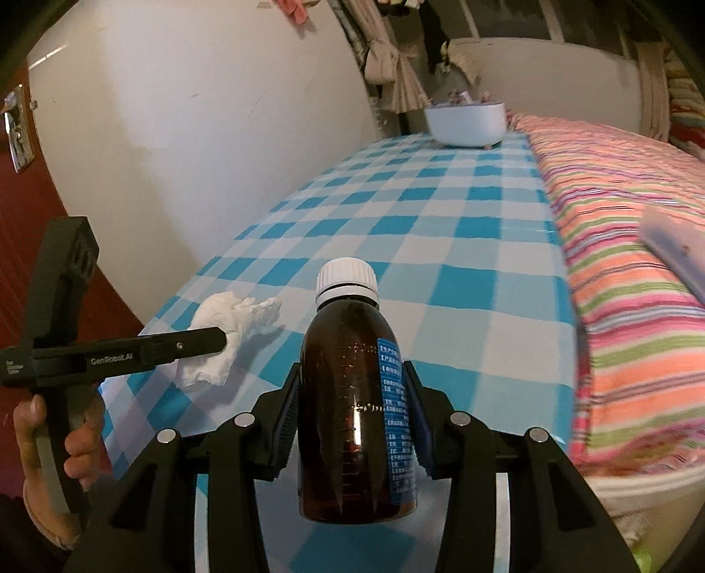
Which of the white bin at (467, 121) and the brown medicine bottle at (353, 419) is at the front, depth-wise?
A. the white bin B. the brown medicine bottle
B
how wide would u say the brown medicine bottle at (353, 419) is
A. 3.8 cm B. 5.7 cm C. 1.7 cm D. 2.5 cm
A
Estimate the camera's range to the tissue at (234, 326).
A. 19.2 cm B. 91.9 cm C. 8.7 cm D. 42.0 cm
A
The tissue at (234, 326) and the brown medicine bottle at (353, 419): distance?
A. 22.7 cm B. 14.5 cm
B
